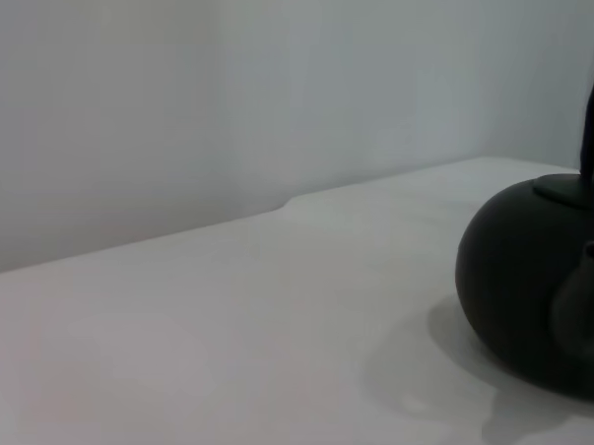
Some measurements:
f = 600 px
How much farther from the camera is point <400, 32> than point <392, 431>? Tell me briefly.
The gap is 358 mm.
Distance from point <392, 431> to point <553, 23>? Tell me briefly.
The distance is about 697 mm.
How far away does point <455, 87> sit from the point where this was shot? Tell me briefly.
I'd say 737 mm.
